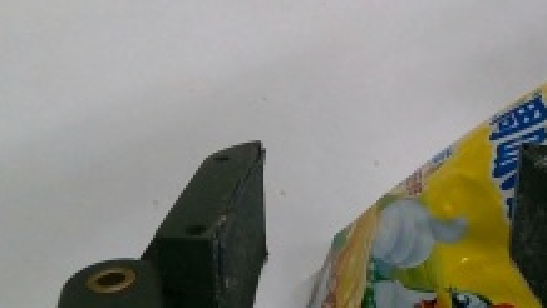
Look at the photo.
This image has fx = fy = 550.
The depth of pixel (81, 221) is 0.232 metres.
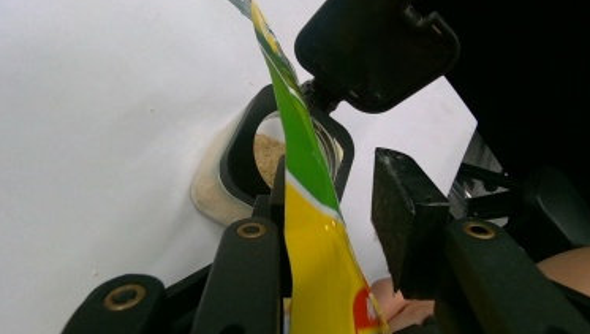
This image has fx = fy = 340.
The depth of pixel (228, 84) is 0.283 metres.
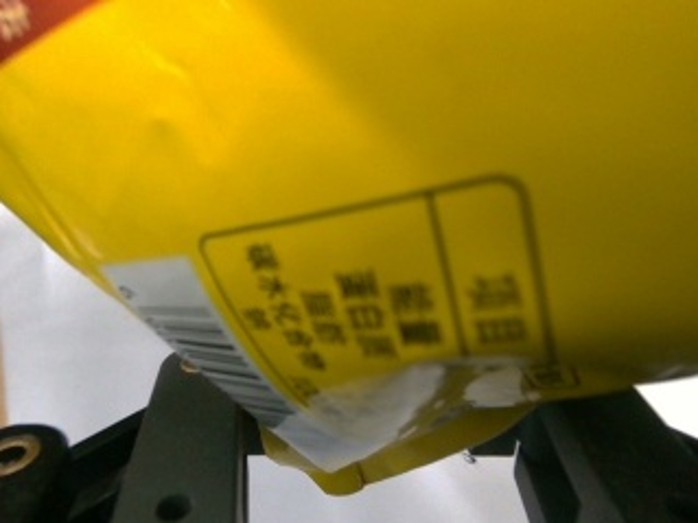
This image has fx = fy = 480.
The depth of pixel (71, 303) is 0.222 metres.
